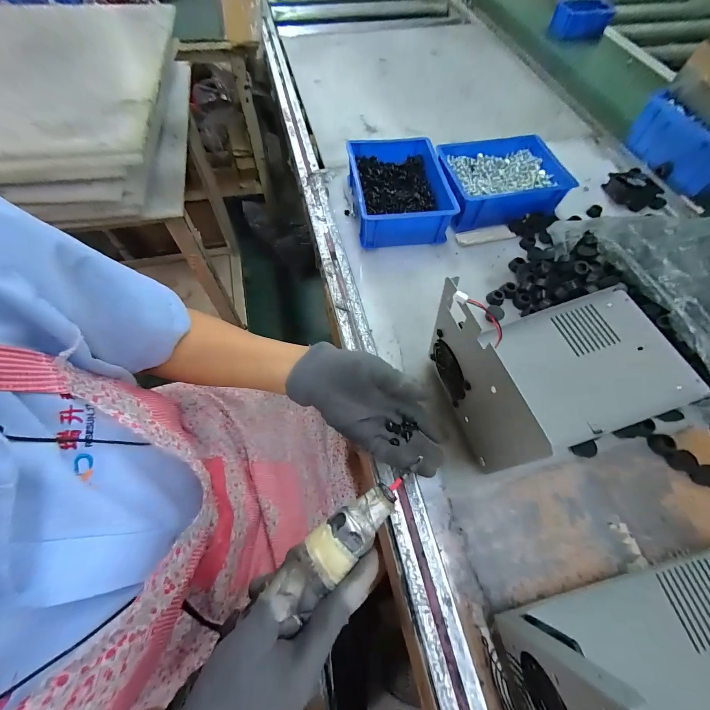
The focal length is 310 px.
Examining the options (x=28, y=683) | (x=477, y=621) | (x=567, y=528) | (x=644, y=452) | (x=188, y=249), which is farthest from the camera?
(x=188, y=249)

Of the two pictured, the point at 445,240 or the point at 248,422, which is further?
the point at 445,240

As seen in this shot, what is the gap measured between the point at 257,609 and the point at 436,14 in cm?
163.3

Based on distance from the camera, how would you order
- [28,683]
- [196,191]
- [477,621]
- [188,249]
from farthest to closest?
1. [196,191]
2. [188,249]
3. [477,621]
4. [28,683]

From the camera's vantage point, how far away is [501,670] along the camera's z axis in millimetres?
264

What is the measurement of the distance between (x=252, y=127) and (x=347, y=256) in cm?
88.8

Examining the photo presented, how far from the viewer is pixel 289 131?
0.66 metres

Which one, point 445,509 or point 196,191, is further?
point 196,191

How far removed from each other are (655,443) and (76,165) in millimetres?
877

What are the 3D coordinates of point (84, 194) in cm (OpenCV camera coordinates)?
(-42.2, -25.0, 48.9)

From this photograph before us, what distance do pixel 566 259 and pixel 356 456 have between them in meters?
0.42

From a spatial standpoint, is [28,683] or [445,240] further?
[445,240]

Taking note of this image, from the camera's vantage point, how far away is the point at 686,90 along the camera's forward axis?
21.59 inches

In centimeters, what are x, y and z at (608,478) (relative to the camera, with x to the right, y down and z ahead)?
(28.2, 13.8, 34.9)

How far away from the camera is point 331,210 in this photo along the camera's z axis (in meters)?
0.55

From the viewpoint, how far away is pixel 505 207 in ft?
1.66

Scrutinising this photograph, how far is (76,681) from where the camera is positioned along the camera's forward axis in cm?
15.7

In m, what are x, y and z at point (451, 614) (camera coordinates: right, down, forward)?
(0.090, 0.242, 0.292)

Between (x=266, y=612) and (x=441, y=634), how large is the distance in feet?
0.59

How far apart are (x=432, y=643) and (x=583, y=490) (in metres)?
0.22

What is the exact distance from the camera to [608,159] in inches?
24.71

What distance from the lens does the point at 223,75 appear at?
1224 millimetres

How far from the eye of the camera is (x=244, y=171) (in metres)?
1.22
